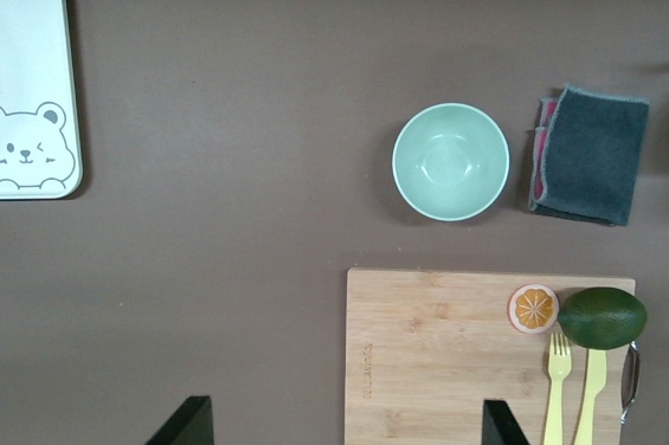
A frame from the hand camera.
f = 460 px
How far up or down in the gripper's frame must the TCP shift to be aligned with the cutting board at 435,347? 10.4 cm down
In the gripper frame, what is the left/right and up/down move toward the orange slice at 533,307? 18.6 cm to the right, 5.4 cm down
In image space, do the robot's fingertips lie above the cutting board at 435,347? no
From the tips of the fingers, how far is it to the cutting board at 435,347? around 38.2 cm
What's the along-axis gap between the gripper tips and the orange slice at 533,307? around 35.0 cm
